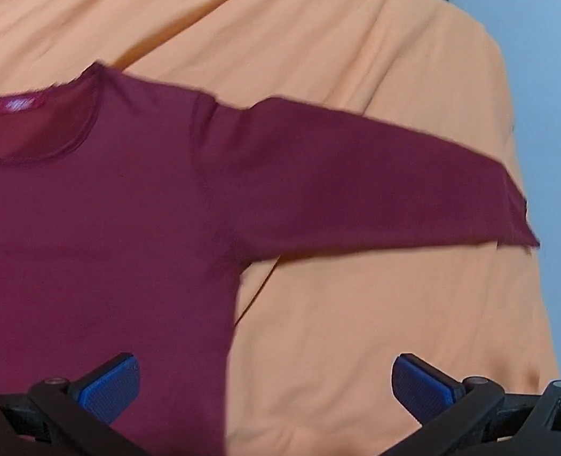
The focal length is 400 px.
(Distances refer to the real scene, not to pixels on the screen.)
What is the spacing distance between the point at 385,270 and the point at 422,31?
375 millimetres

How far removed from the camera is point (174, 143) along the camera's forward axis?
36.4cm

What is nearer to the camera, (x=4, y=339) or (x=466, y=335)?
(x=4, y=339)

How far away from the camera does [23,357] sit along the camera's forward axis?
26.1cm

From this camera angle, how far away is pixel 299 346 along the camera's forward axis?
345mm

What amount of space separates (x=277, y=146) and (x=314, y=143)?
36 mm

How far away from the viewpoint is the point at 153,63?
15.71 inches

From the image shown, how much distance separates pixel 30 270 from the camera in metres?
0.287

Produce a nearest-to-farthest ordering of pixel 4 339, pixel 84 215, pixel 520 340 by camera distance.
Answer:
pixel 4 339 → pixel 84 215 → pixel 520 340

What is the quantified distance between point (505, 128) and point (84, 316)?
0.601 meters

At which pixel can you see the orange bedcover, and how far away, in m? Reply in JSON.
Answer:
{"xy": [316, 52], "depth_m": 0.449}

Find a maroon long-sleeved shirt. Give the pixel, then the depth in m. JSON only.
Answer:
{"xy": [48, 233], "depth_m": 0.302}

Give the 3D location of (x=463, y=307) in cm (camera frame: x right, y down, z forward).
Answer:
(19.1, 7.9, 38.5)

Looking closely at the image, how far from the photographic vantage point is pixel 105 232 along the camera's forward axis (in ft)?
1.040

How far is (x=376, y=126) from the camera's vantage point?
404mm

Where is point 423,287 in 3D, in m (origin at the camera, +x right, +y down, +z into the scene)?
(0.143, 0.057, 0.384)

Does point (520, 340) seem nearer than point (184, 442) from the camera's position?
No

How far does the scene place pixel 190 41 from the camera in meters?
0.416

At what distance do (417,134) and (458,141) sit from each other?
0.310 ft
